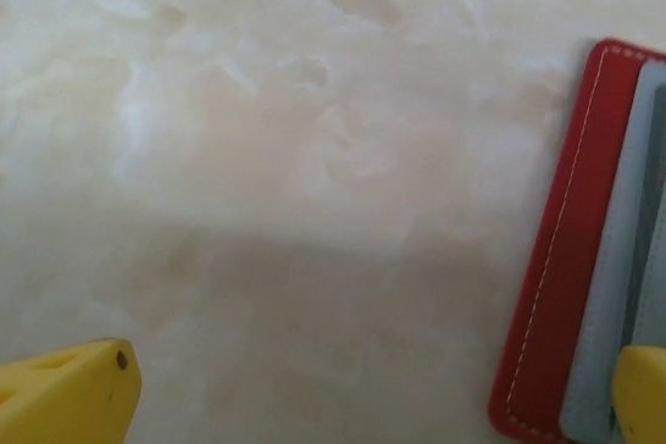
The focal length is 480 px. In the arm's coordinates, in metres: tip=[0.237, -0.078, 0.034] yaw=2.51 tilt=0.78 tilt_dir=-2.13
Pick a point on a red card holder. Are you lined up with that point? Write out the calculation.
Red card holder: at (527, 398)
Where the gripper would land if lowered vertically: (383, 363)
Gap right in the image ≈ 0.033 m
Gap up in the image ≈ -0.008 m
Image right, in the arm's axes = (cos(yaw), sin(yaw)) = (cos(2.51), sin(2.51)) = (-0.807, 0.590)
Image up, in the arm's axes = (-sin(yaw), cos(yaw)) = (-0.590, -0.807)
Move = gap right × image right + gap up × image up = 0.033 × (-0.807, 0.590) + (-0.008) × (-0.590, -0.807) = (-0.022, 0.026) m
Target = tip + move = (0.237, -0.078) + (-0.022, 0.026) = (0.215, -0.052) m
Length of the move = √((-0.022)² + 0.026²) = 0.034 m
Lined up (within 0.02 m)? 0.034 ≥ 0.02, so no
